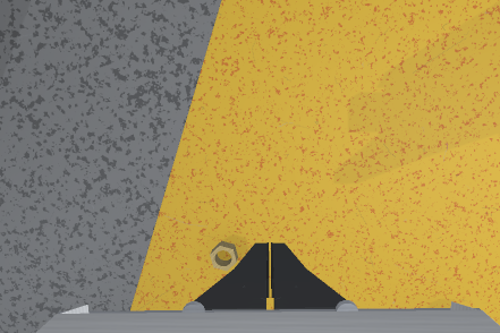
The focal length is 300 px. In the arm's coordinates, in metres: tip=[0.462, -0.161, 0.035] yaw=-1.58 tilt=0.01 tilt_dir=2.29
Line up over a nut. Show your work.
Nut: pixel (223, 263)
Going straight down, the gripper lands at: (270, 218)
Offset right in the picture ≈ -0.026 m
Offset up in the picture ≈ -0.024 m
Picture right, in the arm's axes = (cos(yaw), sin(yaw)) = (cos(-1.58), sin(-1.58)) = (-0.009, -1.000)
Picture up, in the arm's axes = (-sin(yaw), cos(yaw)) = (1.000, -0.009)
Move = offset right · picture right + offset up · picture up = -0.026 · (-0.009, -1.000) + (-0.024) · (1.000, -0.009) = (-0.024, 0.026) m
Goal = tip + move = (0.462, -0.161) + (-0.024, 0.026) = (0.438, -0.135) m
Length of the move = √((-0.024)² + 0.026²) = 0.035 m
Lined up already (within 0.02 m)? 0.035 ≥ 0.02, so no
